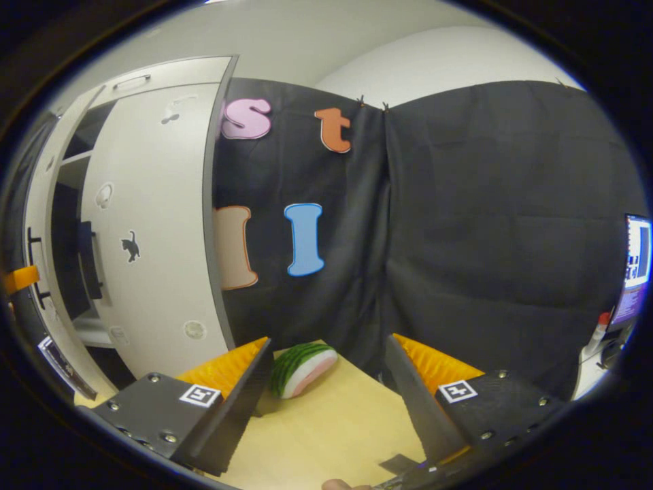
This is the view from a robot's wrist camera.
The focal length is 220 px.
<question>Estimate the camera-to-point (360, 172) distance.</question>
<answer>about 89.1cm</answer>
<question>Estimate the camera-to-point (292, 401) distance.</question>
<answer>about 50.0cm</answer>
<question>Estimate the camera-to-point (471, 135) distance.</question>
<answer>about 62.1cm</answer>
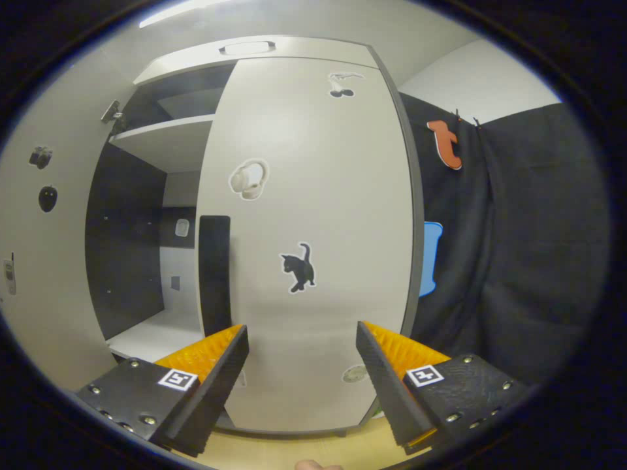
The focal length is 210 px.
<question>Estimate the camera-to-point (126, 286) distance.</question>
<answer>about 30.7cm</answer>
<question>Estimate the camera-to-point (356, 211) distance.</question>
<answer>about 22.9cm</answer>
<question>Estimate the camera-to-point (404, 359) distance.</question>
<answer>about 8.9cm</answer>
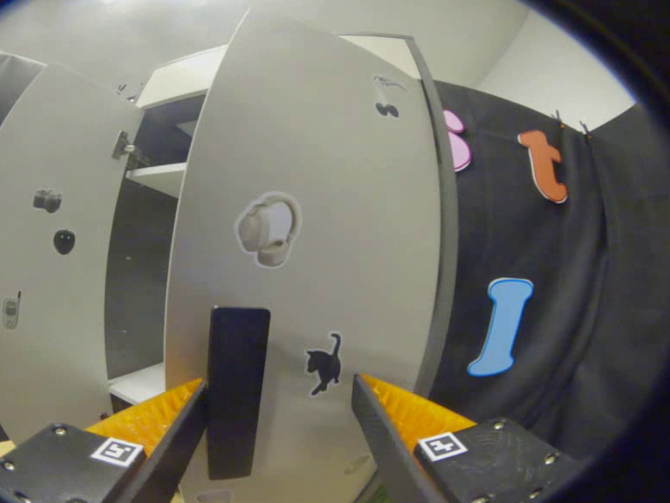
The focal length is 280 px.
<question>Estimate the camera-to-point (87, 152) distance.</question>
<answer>about 27.2cm</answer>
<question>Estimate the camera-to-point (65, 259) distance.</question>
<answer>about 25.7cm</answer>
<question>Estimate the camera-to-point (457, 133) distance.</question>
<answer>about 66.9cm</answer>
